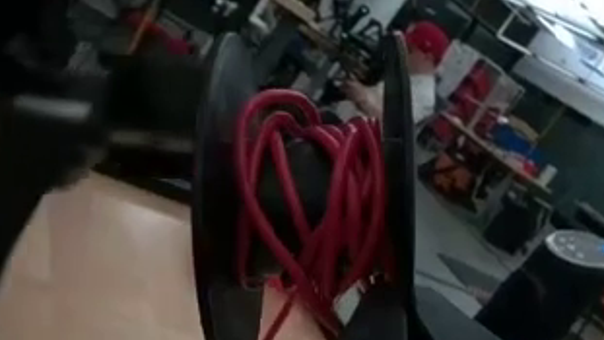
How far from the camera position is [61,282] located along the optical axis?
1.642ft

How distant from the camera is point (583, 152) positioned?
16.611 feet

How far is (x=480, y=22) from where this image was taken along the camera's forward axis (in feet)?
17.96

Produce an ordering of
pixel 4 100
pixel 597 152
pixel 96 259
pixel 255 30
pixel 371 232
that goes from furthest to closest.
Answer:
pixel 597 152 > pixel 255 30 > pixel 96 259 > pixel 4 100 > pixel 371 232

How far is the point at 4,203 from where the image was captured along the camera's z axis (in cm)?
17.3

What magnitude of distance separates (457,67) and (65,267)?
17.704 ft

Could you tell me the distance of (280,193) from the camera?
12.5 cm

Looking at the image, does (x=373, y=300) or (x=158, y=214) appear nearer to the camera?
(x=373, y=300)

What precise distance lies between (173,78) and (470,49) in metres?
5.65

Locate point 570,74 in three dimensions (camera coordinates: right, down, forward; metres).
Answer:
(2.271, -0.804, 5.222)

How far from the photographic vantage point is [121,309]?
1.686ft

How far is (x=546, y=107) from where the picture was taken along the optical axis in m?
5.28

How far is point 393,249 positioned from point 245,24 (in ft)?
10.85

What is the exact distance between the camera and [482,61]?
5508 mm

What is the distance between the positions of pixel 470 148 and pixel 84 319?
534.1cm

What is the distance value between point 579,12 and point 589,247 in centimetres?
475.3

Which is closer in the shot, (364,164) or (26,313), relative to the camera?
(364,164)

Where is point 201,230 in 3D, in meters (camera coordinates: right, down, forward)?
(-0.018, 0.011, 0.112)

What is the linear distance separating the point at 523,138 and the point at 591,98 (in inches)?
25.00

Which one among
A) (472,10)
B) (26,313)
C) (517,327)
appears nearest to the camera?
(26,313)

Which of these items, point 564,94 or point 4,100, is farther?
point 564,94

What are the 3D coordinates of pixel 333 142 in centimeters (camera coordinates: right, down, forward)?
(0.6, -0.5, 12.4)

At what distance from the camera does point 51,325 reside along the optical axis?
451 millimetres
